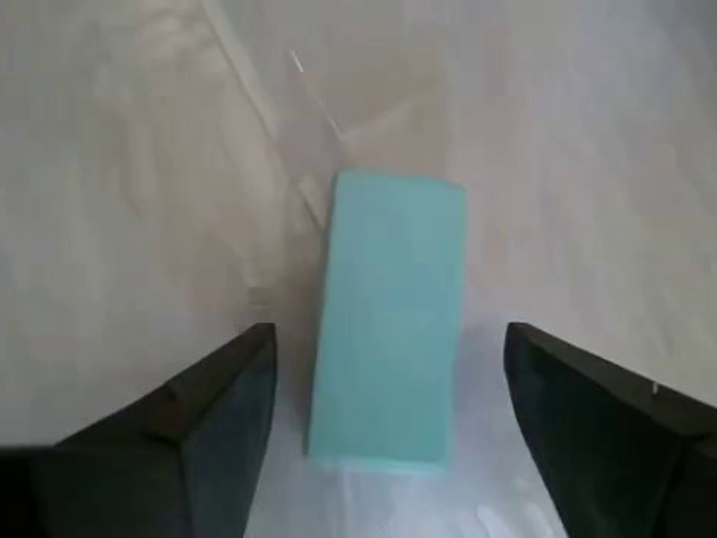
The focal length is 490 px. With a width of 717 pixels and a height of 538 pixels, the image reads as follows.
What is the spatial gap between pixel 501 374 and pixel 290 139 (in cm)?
7.7

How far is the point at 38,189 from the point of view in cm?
11.0

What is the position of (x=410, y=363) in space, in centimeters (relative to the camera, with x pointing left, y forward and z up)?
(-1.0, 10.0, -1.9)

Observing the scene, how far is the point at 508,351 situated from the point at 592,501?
3.4 centimetres

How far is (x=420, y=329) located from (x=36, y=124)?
102mm

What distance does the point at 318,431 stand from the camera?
9.6cm

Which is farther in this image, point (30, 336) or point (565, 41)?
point (565, 41)

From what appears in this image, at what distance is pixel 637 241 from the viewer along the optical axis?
4.97 inches

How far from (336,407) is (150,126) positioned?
80 millimetres

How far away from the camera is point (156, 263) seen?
0.365 feet

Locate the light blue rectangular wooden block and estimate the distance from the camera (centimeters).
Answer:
[389, 316], 10.1 centimeters

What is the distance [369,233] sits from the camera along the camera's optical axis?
103 millimetres

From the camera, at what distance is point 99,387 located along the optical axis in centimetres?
10.6

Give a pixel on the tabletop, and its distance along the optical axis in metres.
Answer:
(59, 224), 0.110 metres

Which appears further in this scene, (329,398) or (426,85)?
(426,85)

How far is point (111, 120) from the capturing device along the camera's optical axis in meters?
0.114

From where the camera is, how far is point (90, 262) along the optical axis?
109mm

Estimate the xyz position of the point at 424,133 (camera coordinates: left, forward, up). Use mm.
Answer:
(-17, 123, 34)
